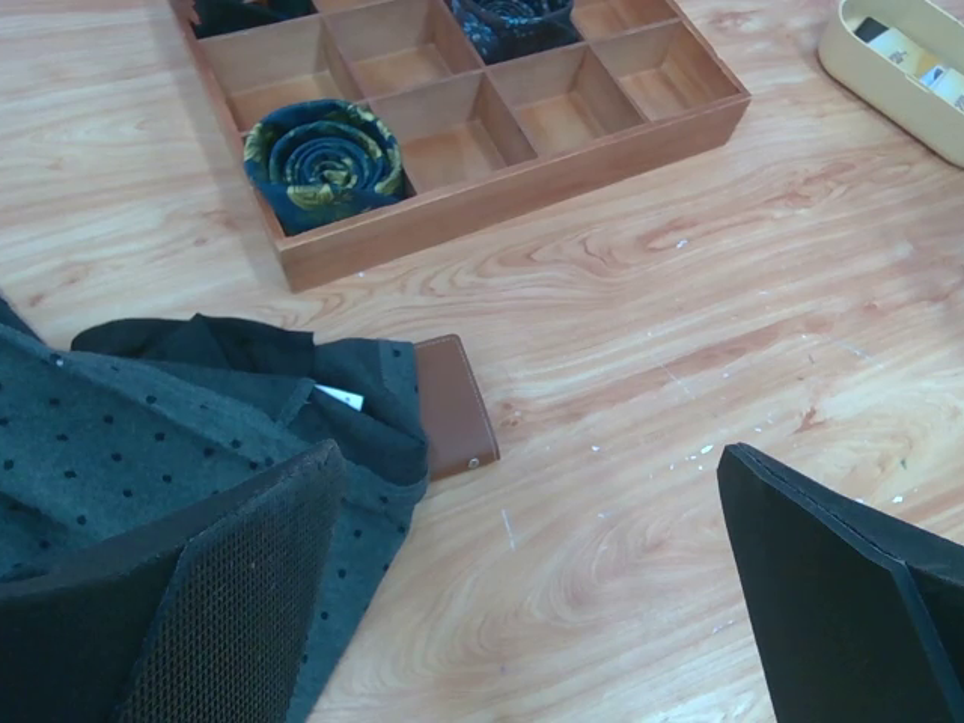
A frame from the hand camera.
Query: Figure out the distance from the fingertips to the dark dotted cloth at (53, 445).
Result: 23.7 centimeters.
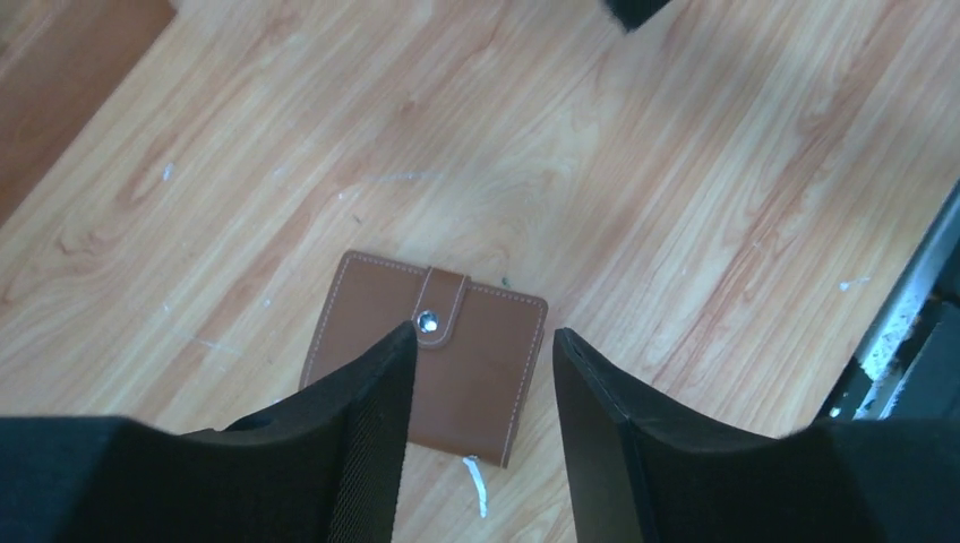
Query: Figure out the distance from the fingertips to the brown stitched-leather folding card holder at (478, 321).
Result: 7.8 centimeters.
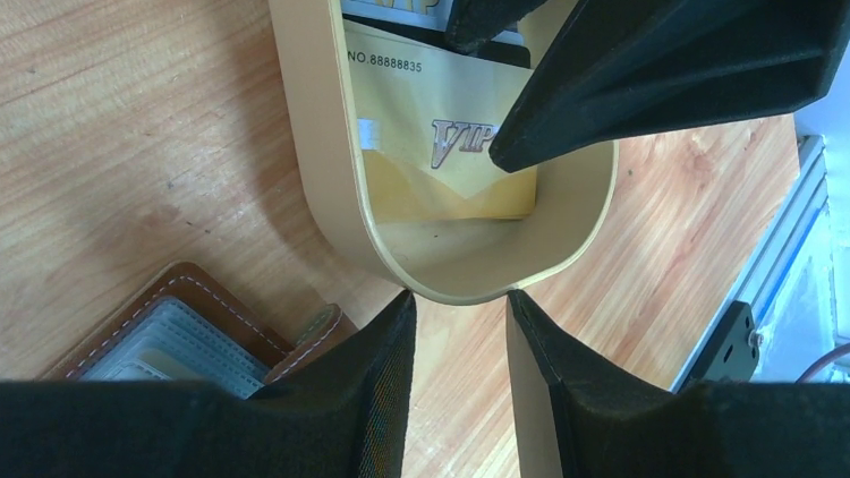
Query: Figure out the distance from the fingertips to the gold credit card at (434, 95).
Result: 6.3 centimeters.
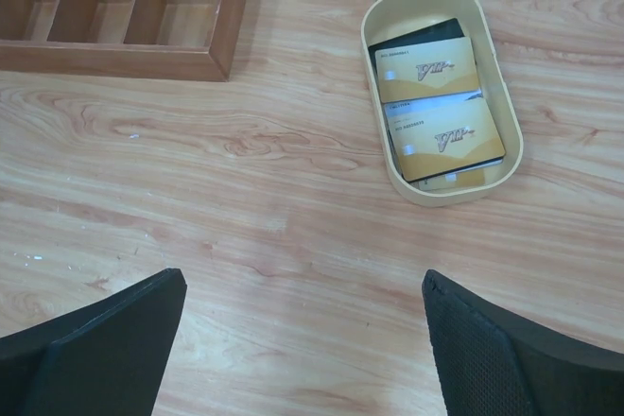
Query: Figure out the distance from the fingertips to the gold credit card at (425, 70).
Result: 28.6 centimeters.
